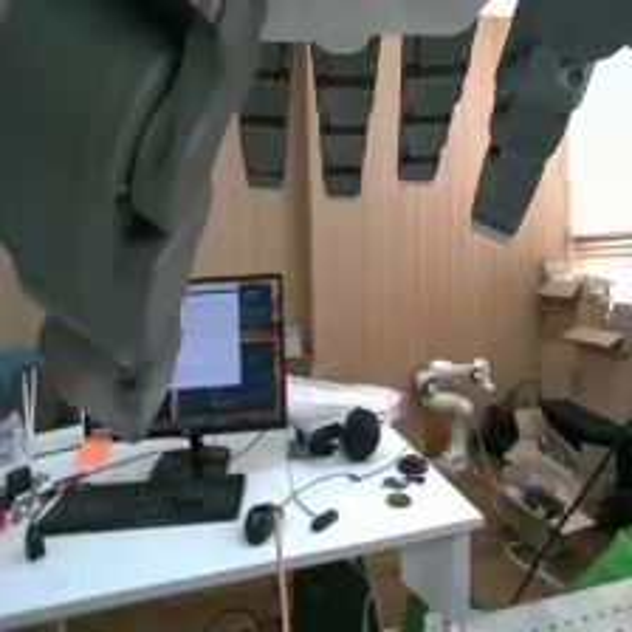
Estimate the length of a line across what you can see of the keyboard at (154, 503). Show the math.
Physical size ≈ 43.3 cm
Opposite edges: (48, 512), (239, 497)
Size in the image = √((239 − 48)² + (512 − 497)²) = 192 px
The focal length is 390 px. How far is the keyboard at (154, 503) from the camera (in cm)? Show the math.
Depth = focal length × physical size ÷ size in the image = 390 × 43.3 ÷ 192 = 88.0 cm
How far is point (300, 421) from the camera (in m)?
1.144
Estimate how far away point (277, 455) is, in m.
1.119
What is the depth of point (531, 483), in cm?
206.4
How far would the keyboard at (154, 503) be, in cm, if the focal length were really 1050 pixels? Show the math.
Depth = focal length × physical size ÷ size in the image = 1050 × 43.3 ÷ 192 = 236.8 cm
